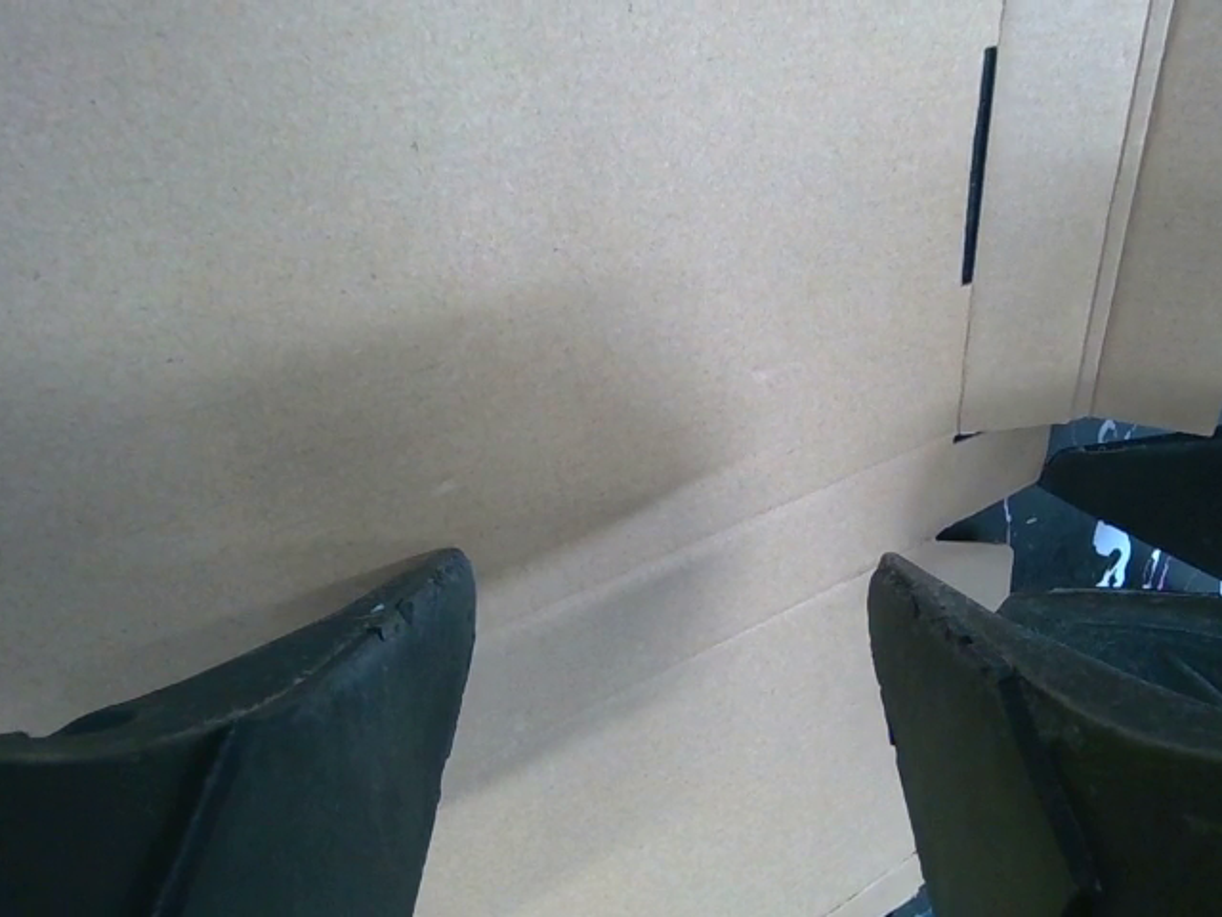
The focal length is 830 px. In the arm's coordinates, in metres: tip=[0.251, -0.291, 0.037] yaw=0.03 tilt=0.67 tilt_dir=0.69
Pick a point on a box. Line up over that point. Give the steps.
Box: at (382, 277)
Spot straight below the gripper: (616, 517)
Gap right in the image ≈ -0.037 m
Gap up in the image ≈ 0.053 m
Image right, in the arm's axes = (cos(yaw), sin(yaw)) = (cos(0.03), sin(0.03)) = (1.000, 0.030)
Image up, in the arm's axes = (-sin(yaw), cos(yaw)) = (-0.030, 1.000)
Move = gap right · image right + gap up · image up = -0.037 · (1.000, 0.030) + 0.053 · (-0.030, 1.000) = (-0.039, 0.052) m
Target = tip + move = (0.251, -0.291) + (-0.039, 0.052) = (0.212, -0.239) m
Distance to move = √((-0.039)² + 0.052²) = 0.065 m
Already lined up (within 0.02 m)? 0.065 ≥ 0.02, so no
